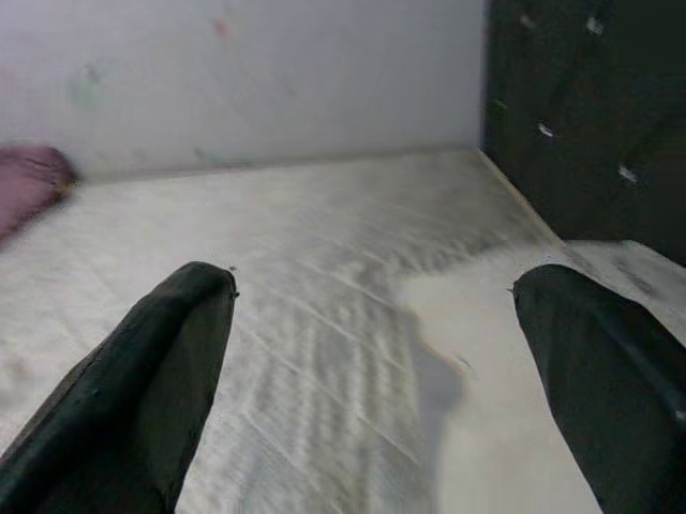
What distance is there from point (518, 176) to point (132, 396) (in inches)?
39.49

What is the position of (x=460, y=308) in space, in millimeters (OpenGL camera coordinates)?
(125, -60, -469)

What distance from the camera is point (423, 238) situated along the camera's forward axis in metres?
0.846

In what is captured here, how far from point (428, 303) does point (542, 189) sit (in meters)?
0.465

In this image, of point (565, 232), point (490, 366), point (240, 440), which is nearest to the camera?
point (490, 366)

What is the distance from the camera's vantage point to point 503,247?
785mm

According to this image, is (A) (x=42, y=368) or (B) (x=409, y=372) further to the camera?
(A) (x=42, y=368)

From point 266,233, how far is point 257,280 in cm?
16.8

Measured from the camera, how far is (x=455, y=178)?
41.56 inches

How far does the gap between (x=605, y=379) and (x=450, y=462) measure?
30.9 centimetres

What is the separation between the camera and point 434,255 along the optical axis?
2.595 ft

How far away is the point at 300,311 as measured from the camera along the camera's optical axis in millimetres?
698

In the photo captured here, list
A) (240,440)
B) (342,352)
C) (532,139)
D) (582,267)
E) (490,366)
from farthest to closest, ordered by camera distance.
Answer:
(532,139), (342,352), (240,440), (582,267), (490,366)

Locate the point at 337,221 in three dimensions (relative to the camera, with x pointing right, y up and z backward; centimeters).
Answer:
(-1.3, 6.8, -94.6)

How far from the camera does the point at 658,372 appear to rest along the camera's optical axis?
0.063m

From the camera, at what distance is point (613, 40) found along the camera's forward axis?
0.579 m

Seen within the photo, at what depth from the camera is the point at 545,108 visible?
80.1 centimetres

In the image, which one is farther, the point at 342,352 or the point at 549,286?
the point at 342,352

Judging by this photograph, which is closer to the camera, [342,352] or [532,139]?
[342,352]

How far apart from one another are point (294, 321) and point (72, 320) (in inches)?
15.36

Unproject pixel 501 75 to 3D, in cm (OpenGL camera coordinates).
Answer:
(36.4, 40.9, -100.9)

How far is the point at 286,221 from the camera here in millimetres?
973

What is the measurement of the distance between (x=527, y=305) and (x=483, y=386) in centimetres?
29.9
